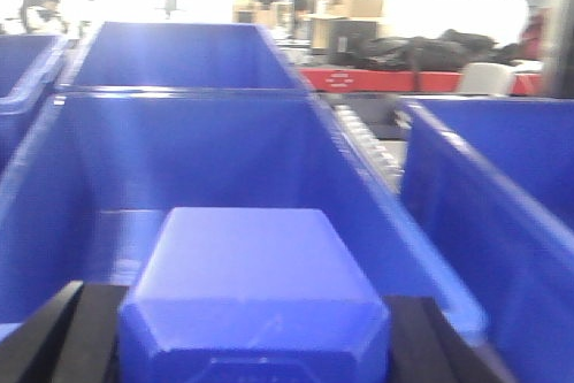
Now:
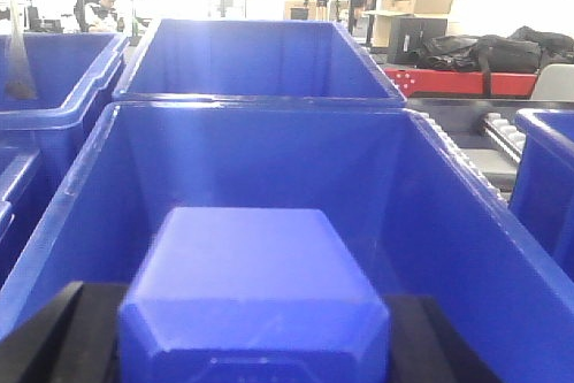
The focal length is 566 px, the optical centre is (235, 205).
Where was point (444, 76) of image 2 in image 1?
[378, 75]
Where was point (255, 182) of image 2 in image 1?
[185, 162]
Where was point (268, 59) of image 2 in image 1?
[202, 57]
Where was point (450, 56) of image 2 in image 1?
[382, 57]
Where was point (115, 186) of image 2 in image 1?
[59, 165]
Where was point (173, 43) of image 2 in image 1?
[114, 42]
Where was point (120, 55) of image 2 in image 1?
[64, 53]
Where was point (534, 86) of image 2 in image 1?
[457, 84]
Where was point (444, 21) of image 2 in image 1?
[375, 23]
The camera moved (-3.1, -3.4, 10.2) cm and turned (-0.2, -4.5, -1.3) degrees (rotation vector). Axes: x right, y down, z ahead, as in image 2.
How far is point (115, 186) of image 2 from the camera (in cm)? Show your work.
Match in image 1: (59, 165)
Lens distortion: small
With the camera's turn undone = (59, 165) rotated by (0.2, 4.5, 1.3) degrees = (108, 160)
Disparity in y = 160 − 186 = -26 px
Pixels from centre = 160 − 205 = -45 px
Depth = (focal length × move down − pixels from centre × move ahead) ÷ disparity = (566 × (-3.4) − (-45) × 10.2) ÷ (-26) = (-1924.4 − (-459)) ÷ (-26) = -1465.4 ÷ (-26) = 56.4 cm
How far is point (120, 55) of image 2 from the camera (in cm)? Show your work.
Match in image 1: (64, 53)
Lens distortion: small
With the camera's turn undone = (64, 53) rotated by (0.2, 4.5, 1.3) degrees = (115, 51)
Disparity in x = 115 − 120 = -5 px, too small to triangulate
Estimated depth ≈ 73.5 cm
